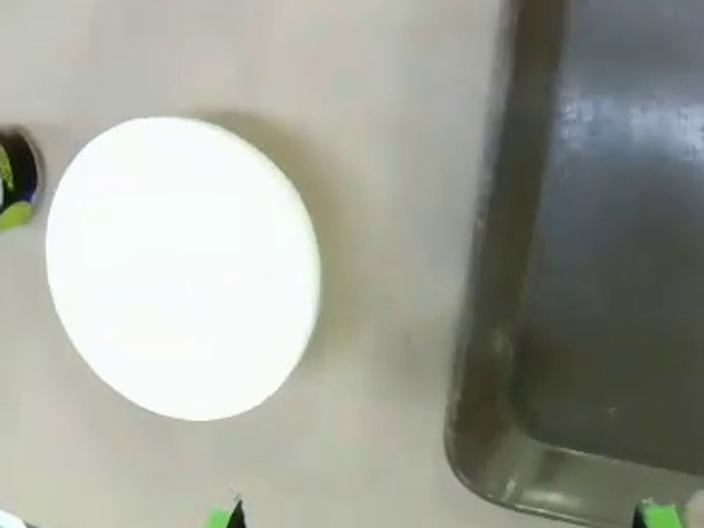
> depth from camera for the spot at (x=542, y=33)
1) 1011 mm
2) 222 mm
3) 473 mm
2) 222 mm
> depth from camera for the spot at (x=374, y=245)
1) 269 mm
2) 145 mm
1) 269 mm
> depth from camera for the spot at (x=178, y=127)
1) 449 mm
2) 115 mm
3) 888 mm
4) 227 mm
4) 227 mm
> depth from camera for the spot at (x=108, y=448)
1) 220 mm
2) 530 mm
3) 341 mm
3) 341 mm
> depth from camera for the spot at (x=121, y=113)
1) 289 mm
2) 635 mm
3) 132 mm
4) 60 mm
1) 289 mm
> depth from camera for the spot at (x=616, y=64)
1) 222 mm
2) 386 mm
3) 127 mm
1) 222 mm
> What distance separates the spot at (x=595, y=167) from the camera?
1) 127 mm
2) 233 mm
2) 233 mm
